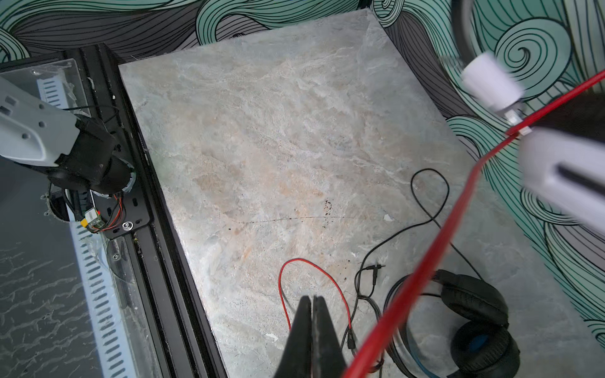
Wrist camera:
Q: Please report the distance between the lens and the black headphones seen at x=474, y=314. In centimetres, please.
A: That's 39 cm.
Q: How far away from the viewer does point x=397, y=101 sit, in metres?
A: About 0.59 m.
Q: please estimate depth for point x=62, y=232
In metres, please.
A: About 0.36 m.
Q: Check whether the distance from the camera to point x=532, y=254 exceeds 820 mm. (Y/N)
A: N
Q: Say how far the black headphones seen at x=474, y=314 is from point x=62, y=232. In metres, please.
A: Somewhere around 0.74 m.
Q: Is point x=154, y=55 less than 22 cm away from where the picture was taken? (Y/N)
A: N
